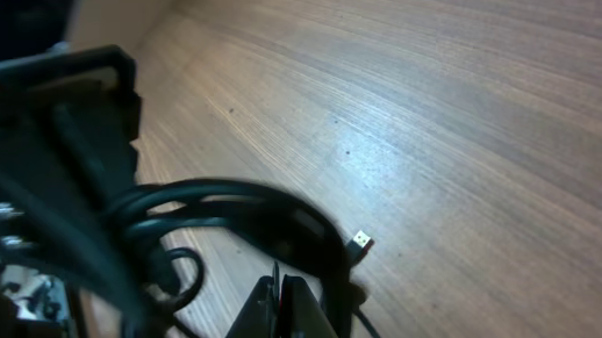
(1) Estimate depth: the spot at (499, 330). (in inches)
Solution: 11.3 inches.
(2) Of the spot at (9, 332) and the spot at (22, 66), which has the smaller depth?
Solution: The spot at (22, 66).
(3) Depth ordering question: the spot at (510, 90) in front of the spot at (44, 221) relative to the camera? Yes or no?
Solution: No.
